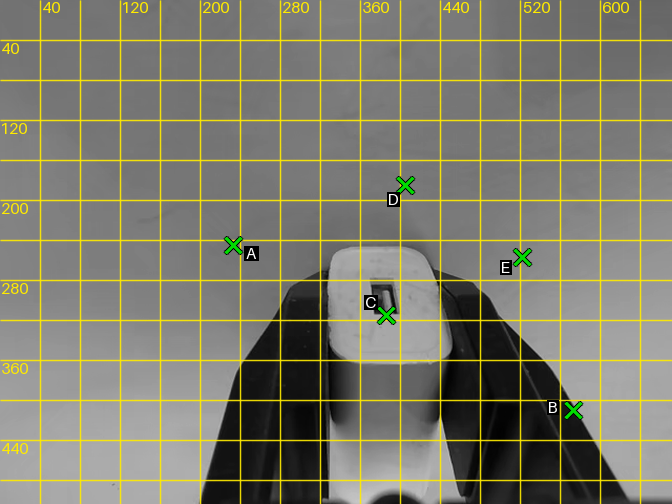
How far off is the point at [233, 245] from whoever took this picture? 0.100 m
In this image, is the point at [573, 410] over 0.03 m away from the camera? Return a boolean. true
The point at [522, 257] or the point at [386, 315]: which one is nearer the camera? the point at [386, 315]
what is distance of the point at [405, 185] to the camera 0.093 m
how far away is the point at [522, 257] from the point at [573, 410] 0.047 m
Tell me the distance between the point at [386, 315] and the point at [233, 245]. 0.043 m
